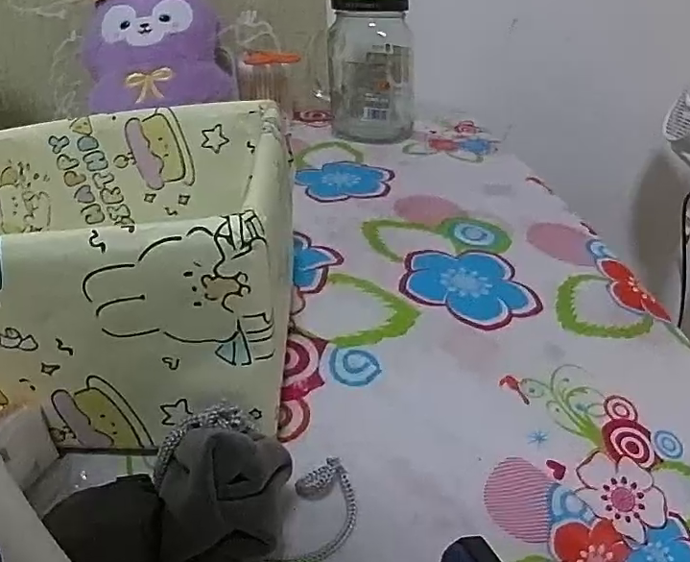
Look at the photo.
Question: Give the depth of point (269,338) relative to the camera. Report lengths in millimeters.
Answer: 188 mm

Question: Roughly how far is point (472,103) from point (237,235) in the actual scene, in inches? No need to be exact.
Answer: 24 in

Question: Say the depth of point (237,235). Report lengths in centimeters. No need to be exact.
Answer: 17 cm

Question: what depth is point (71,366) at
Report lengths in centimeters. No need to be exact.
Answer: 18 cm

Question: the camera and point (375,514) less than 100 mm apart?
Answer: no

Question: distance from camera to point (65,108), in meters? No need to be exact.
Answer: 0.63 m

